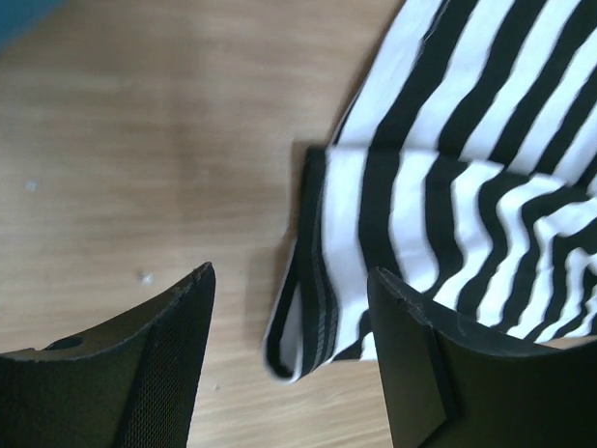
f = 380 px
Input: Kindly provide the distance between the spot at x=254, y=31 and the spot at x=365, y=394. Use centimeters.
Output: That's roughly 22.4cm.
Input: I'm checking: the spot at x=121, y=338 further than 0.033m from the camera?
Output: yes
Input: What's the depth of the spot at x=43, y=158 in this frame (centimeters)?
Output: 14.3cm, roughly.
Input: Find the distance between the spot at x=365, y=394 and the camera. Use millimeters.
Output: That's 251mm.
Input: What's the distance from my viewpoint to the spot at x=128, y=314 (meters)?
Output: Maybe 0.094m.
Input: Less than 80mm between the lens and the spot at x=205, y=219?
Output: no
